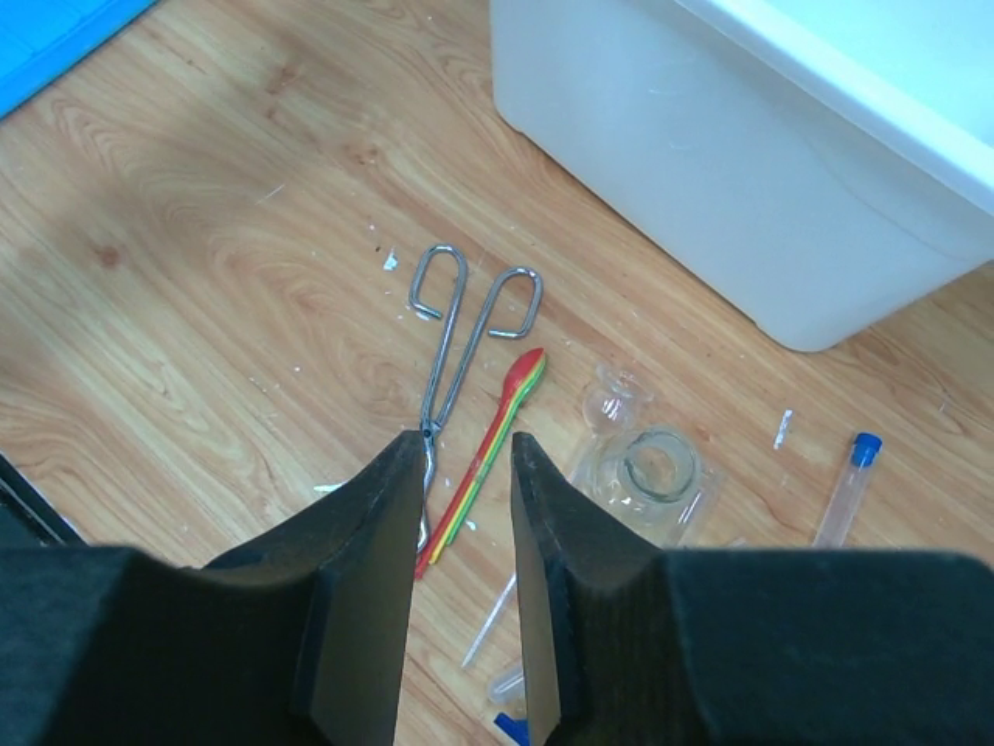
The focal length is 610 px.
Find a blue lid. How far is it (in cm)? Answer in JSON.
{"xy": [867, 443], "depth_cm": 33.7}
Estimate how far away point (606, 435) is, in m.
0.333
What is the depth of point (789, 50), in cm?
20.9
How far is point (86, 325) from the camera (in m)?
0.353
